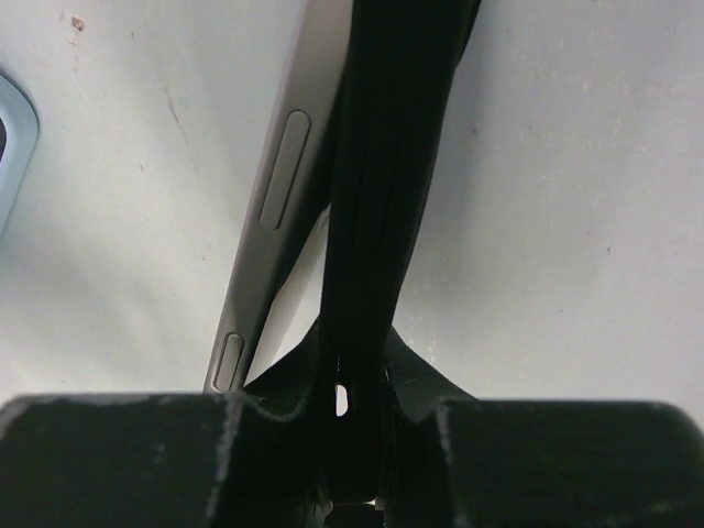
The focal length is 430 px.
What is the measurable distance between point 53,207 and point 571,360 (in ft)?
0.728

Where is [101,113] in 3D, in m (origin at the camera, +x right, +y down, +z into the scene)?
(-0.092, -0.055, 0.153)

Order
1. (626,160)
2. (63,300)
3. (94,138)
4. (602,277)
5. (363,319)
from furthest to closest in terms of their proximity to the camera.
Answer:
1. (63,300)
2. (94,138)
3. (602,277)
4. (626,160)
5. (363,319)

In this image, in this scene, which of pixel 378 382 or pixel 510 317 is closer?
pixel 378 382

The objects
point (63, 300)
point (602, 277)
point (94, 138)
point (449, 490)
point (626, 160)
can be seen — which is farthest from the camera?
point (63, 300)

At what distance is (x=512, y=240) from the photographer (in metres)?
0.140

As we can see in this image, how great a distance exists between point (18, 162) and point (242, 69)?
10.7cm

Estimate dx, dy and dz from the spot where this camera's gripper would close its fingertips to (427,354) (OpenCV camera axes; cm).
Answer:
(3.0, 1.9, 2.7)

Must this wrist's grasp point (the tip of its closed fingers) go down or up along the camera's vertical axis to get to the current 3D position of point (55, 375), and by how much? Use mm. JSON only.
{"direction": "down", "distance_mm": 51}

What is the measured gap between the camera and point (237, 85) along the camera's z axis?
0.441 ft

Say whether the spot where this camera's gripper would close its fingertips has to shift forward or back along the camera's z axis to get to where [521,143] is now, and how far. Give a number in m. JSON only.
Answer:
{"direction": "back", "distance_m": 0.027}

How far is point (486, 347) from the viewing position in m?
0.167

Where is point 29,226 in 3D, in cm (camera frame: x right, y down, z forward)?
(-15.0, -1.9, 19.5)

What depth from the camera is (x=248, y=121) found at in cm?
14.0

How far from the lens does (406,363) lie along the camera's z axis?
95 mm

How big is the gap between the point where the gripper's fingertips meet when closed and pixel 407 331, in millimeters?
33

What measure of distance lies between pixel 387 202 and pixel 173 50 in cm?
10.5

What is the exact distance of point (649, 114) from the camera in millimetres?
111

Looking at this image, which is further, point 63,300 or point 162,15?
point 63,300

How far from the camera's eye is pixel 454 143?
128mm

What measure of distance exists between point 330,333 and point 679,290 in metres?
0.118

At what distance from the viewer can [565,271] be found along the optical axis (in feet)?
0.462

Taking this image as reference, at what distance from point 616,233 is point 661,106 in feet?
0.123

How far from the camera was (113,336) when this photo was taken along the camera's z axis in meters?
0.226

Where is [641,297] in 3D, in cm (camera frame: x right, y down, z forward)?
(9.3, 1.0, 13.9)

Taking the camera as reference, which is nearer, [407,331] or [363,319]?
[363,319]

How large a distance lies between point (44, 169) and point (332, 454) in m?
0.167
